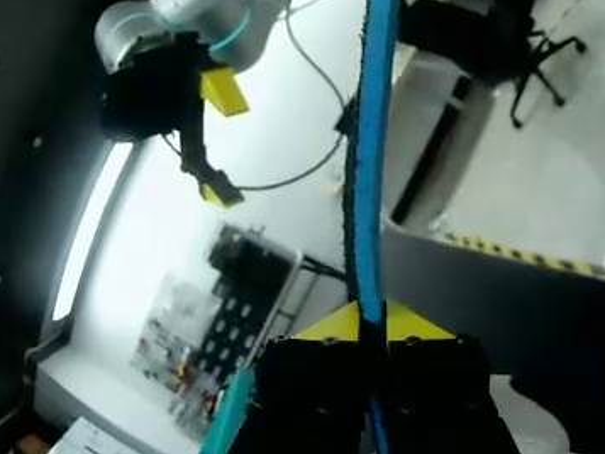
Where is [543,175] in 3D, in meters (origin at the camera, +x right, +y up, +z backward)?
(1.132, 0.214, -1.410)

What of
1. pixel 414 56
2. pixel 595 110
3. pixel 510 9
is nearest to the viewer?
pixel 595 110

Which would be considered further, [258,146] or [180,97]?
[258,146]

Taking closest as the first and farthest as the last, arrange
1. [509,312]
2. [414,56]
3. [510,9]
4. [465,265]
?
[509,312], [465,265], [510,9], [414,56]

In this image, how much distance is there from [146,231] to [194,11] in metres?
3.08

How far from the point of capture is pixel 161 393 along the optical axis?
10.711ft

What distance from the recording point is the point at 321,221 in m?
3.10

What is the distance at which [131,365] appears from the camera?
3266mm

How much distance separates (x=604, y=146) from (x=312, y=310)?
2.65m

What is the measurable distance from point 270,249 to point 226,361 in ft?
3.39

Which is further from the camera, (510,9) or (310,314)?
(310,314)

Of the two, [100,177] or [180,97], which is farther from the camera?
[100,177]

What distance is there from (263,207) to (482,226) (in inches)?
73.16

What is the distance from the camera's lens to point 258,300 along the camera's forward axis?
276.4 cm

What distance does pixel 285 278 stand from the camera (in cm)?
274.2

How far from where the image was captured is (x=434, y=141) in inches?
122.31

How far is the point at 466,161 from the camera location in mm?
2384

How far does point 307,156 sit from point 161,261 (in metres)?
1.67

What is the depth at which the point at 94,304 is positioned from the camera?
3248 millimetres

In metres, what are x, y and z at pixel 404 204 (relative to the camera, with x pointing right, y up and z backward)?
(0.924, 0.201, -3.172)

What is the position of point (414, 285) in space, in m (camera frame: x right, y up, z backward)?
(0.159, -0.088, -0.501)

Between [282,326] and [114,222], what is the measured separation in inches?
73.29

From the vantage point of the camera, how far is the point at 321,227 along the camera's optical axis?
3104 mm
